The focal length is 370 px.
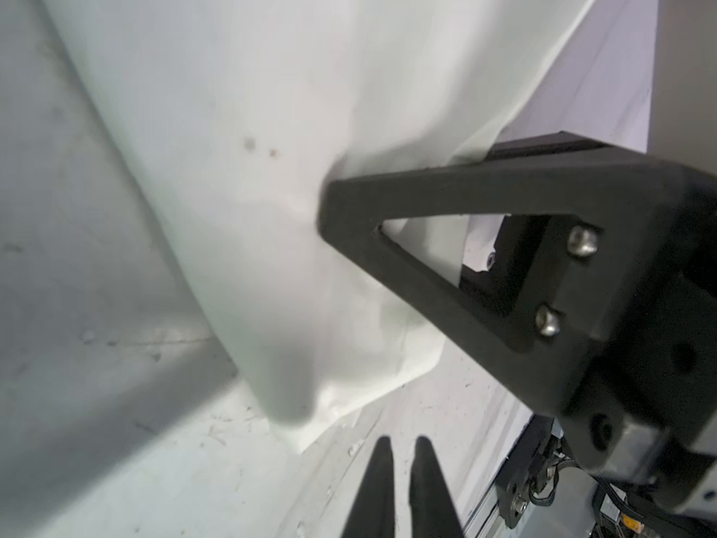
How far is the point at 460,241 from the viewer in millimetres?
99

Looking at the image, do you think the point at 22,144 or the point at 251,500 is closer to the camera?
the point at 22,144

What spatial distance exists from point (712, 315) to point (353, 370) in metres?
0.090

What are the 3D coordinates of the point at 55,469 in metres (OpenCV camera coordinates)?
(-0.063, 0.040, 0.090)

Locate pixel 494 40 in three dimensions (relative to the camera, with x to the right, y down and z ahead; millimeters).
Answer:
(30, -47, 75)

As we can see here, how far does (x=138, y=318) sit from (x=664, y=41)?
15.1 cm

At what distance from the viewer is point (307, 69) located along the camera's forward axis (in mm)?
77

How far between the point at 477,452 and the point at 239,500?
0.160m

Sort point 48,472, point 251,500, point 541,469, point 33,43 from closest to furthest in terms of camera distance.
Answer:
point 33,43 → point 48,472 → point 251,500 → point 541,469

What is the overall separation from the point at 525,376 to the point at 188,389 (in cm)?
8.7

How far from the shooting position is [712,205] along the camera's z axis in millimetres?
69

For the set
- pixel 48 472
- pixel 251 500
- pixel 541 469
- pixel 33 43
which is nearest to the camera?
pixel 33 43

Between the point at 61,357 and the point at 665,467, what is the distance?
0.429ft

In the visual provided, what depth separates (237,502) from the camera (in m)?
0.123

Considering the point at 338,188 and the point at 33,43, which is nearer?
the point at 33,43

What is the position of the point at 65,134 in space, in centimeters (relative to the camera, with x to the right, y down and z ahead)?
(-5.2, -2.3, 7.3)

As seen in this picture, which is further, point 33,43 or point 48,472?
point 48,472

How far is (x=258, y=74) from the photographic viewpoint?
0.074 meters

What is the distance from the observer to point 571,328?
8.4 cm

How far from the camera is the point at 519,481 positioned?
0.272 m

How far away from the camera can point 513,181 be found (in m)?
0.079

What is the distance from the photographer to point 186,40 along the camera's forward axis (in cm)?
6.9
